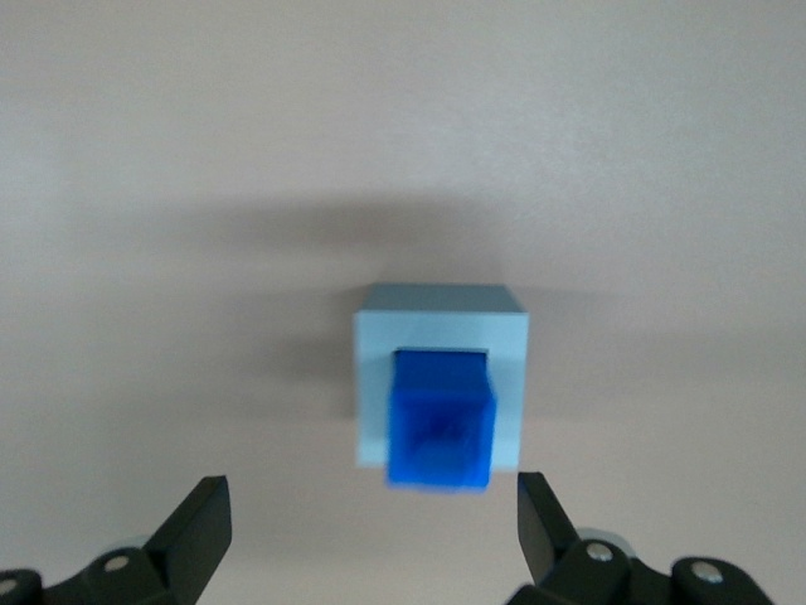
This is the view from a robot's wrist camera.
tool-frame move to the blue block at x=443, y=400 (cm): right by 2.5, then up by 0.4, then forward by 5.6
